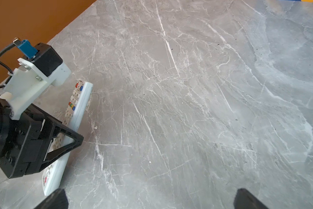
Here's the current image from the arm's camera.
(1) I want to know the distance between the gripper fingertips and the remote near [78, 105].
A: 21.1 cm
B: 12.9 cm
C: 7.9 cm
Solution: A: 21.1 cm
